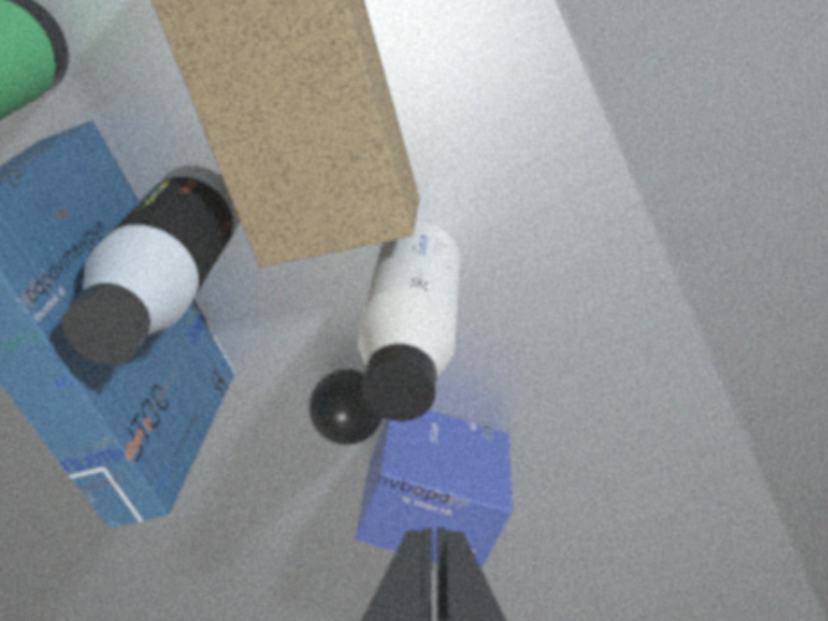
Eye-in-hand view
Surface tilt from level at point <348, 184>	0°
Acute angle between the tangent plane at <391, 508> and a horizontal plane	0°
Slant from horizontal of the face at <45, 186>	90°
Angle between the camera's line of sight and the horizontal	59°
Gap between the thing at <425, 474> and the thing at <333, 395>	0.4 centimeters
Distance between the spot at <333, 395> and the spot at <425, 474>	6.5 centimeters
